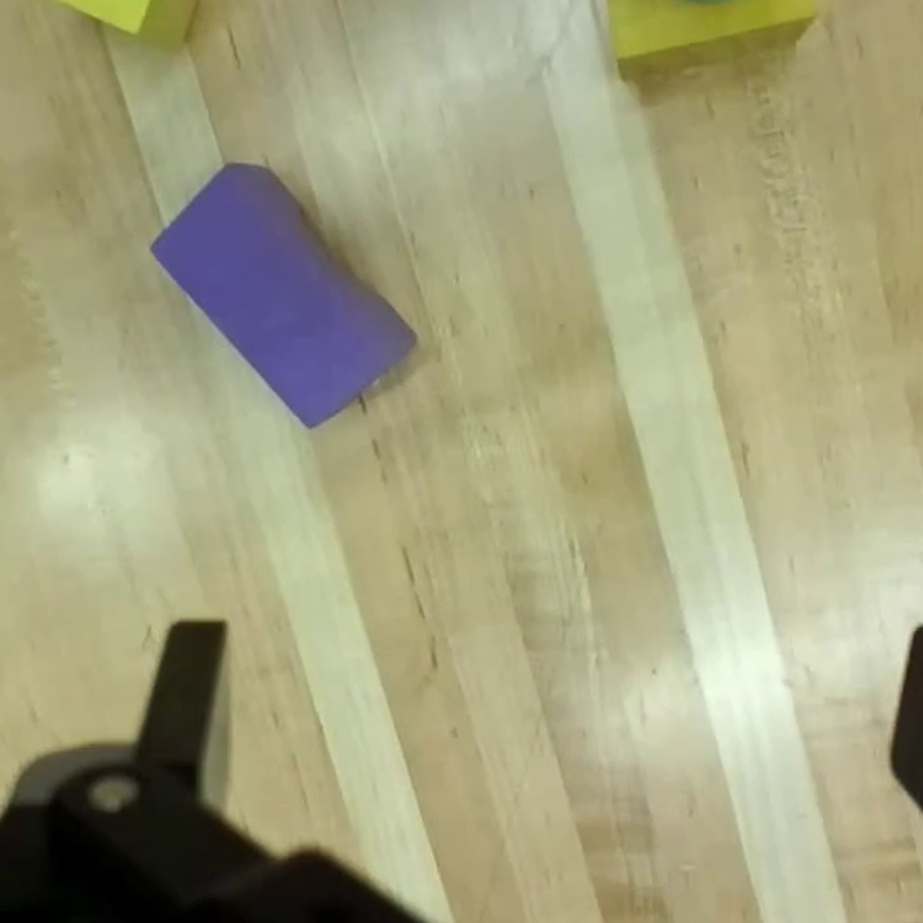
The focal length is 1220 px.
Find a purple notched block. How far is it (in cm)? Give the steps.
Location: (316, 331)
Opposite edges: (196, 196), (368, 388)
Apparent span = √((368 − 196)² + (388 − 196)²) = 258 px
True span ≈ 7.7 cm
Depth = focal length × true span / apparent span = 1220 × 7.7 / 258 = 36.4 cm
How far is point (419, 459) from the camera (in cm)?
41.2
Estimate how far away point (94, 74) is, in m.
0.407
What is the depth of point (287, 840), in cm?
46.1
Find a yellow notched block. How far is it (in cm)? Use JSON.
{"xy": [665, 25], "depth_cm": 31.5}
